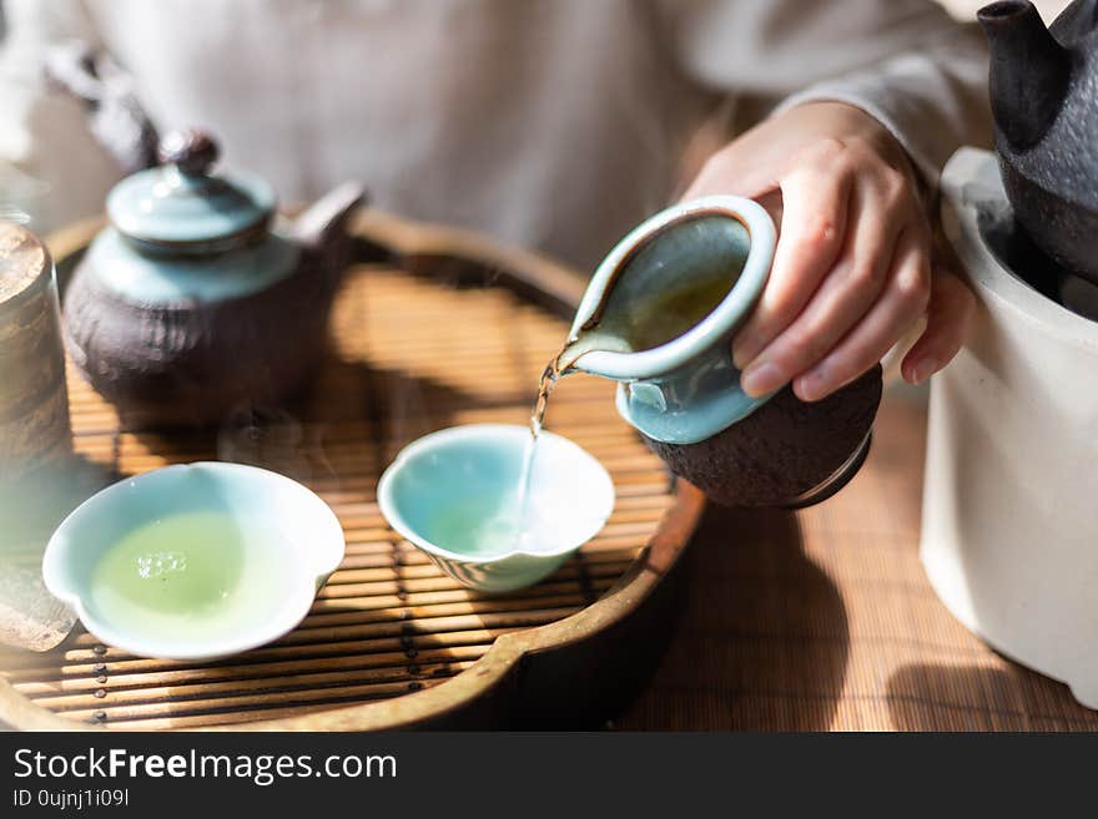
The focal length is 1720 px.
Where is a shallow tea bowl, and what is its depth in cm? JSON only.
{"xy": [197, 565], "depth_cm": 52.5}
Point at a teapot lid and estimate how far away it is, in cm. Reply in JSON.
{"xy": [190, 200], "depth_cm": 59.2}
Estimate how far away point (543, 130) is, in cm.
79.0
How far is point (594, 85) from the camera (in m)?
0.775
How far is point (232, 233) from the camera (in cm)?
59.3
